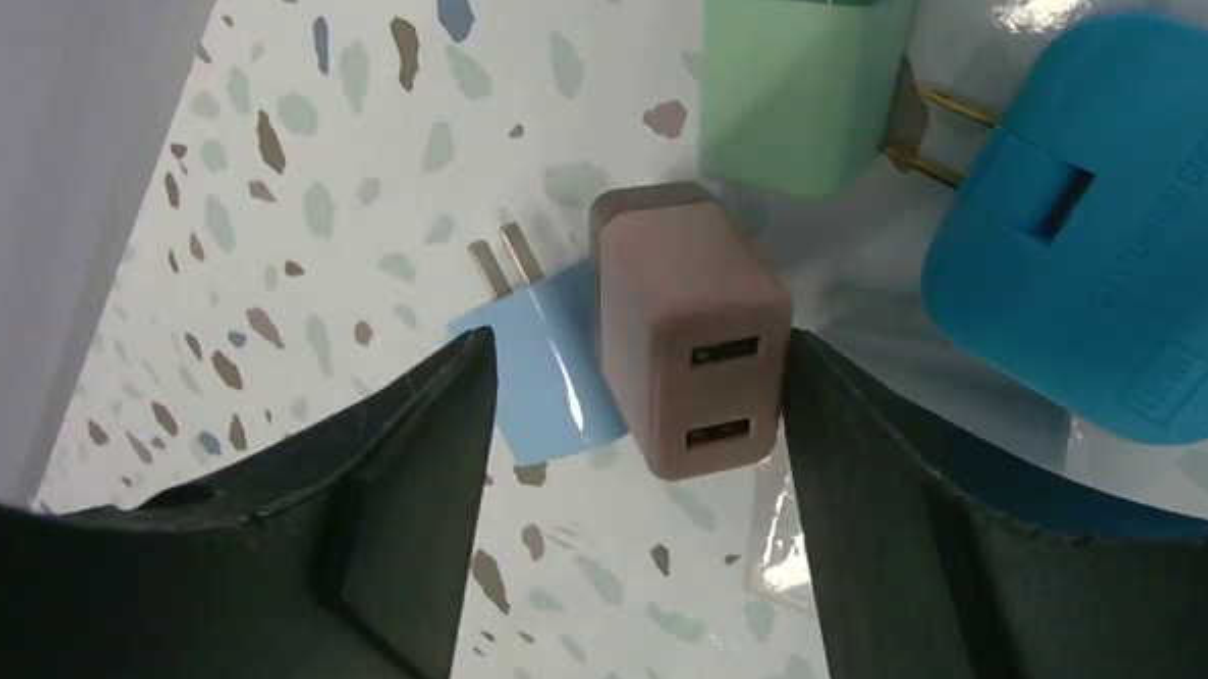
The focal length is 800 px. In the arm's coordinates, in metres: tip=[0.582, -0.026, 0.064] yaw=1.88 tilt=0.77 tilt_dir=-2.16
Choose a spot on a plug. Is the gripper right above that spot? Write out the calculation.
Plug: at (693, 319)
Going straight down, the gripper lands at: (636, 351)
Error right in the image ≈ 0.018 m
Error up in the image ≈ 0.015 m
Image right, in the arm's axes = (cos(yaw), sin(yaw)) = (cos(1.88), sin(1.88)) = (-0.304, 0.953)
Image up, in the arm's axes = (-sin(yaw), cos(yaw)) = (-0.953, -0.304)
Move = error right * image right + error up * image up = 0.018 * (-0.304, 0.953) + 0.015 * (-0.953, -0.304) = (-0.020, 0.013) m
Goal = tip + move = (0.582, -0.026) + (-0.020, 0.013) = (0.562, -0.013) m
Length of the move = sqrt((-0.020)^2 + 0.013^2) = 0.024 m
Lined up (within 0.02 m)? 0.024 >= 0.02, so no
